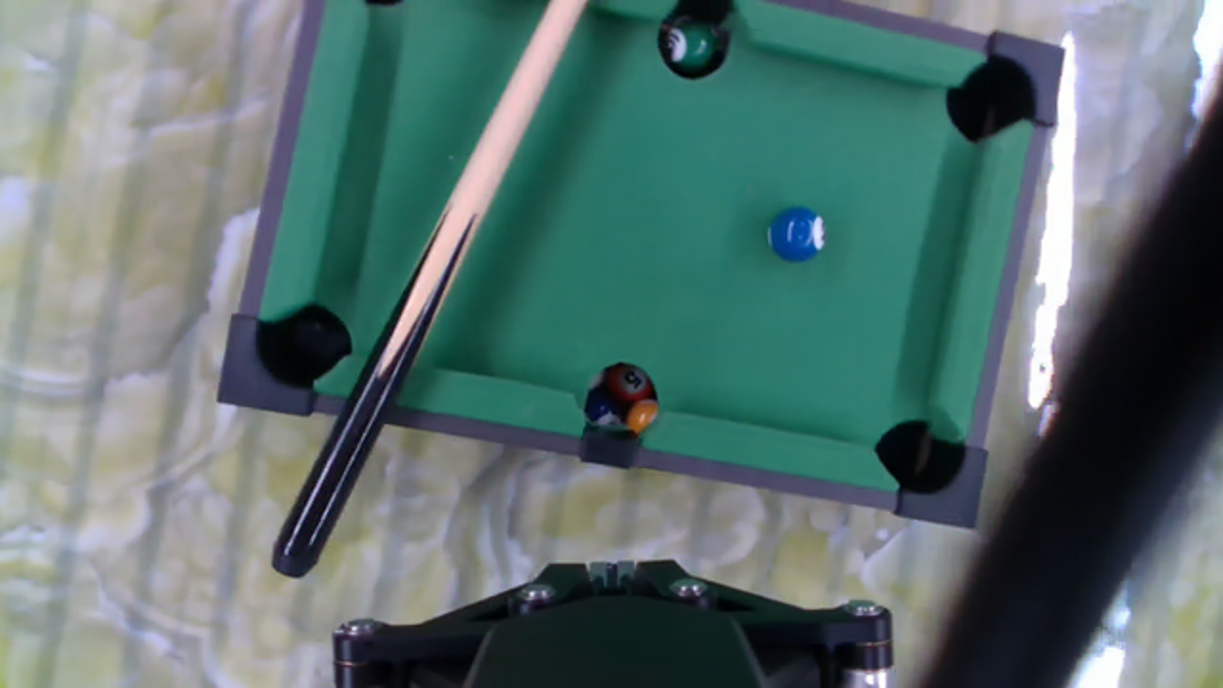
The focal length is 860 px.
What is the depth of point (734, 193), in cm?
41.4
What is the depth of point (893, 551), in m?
0.484
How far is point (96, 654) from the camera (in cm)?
44.5
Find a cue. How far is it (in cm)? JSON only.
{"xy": [364, 417], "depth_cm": 36.8}
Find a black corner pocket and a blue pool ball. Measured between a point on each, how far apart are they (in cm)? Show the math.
Black corner pocket: pixel (302, 343), depth ~ 39.2 cm
Blue pool ball: pixel (795, 230), depth ~ 39.4 cm
Gap in the image plane ~ 23.0 cm
Depth gap = 39.4 - 39.2 = 0.2 cm
Distance = sqrt(gap in the image plane**2 + depth gap**2) = sqrt(23.0**2 + 0.2**2) = 23.0 cm
